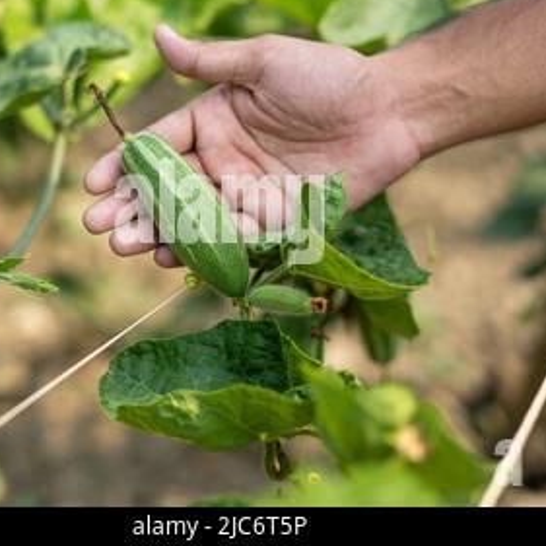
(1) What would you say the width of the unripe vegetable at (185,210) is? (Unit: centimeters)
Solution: 3.4 cm
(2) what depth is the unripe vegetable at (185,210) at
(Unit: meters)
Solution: 0.811 m
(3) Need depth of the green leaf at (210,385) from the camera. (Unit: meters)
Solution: 0.748 m
